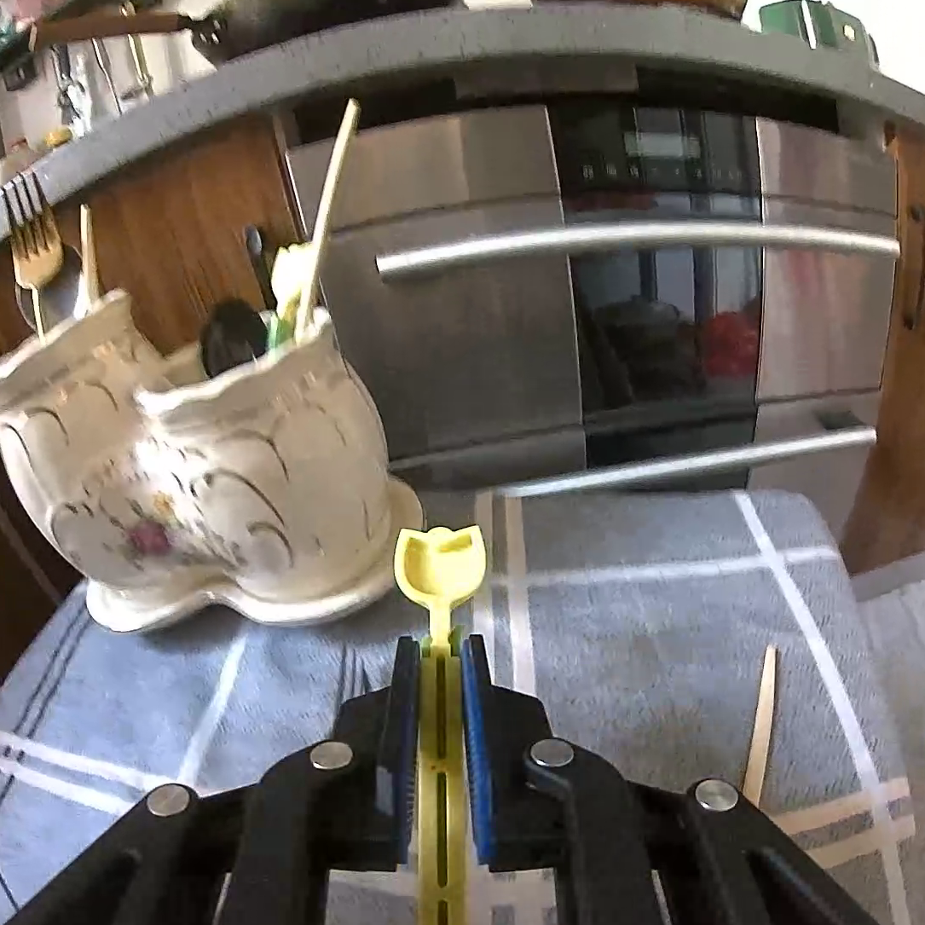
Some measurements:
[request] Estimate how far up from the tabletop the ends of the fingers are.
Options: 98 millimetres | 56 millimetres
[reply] 56 millimetres
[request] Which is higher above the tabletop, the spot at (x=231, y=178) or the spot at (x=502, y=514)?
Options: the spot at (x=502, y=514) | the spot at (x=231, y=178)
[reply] the spot at (x=231, y=178)
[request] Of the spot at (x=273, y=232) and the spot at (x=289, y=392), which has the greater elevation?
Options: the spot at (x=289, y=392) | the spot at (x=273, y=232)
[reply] the spot at (x=273, y=232)
